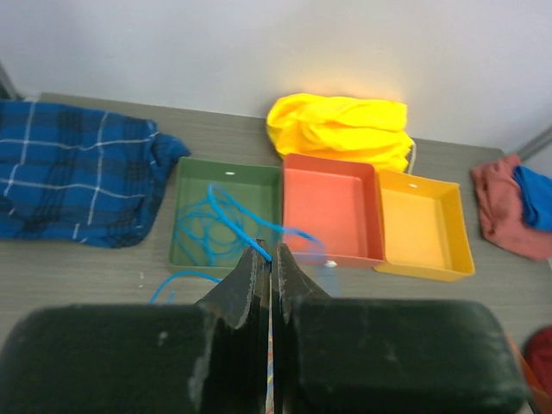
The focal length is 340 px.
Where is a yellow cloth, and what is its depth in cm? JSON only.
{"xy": [341, 128], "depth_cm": 64.5}
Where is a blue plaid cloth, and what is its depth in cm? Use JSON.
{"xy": [84, 172], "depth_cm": 56.5}
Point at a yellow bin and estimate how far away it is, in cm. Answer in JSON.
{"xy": [424, 228], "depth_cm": 71.6}
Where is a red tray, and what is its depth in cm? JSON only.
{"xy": [332, 203], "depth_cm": 67.9}
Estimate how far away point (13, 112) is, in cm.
58.6
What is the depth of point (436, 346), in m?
0.03
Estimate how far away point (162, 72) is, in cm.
64.0
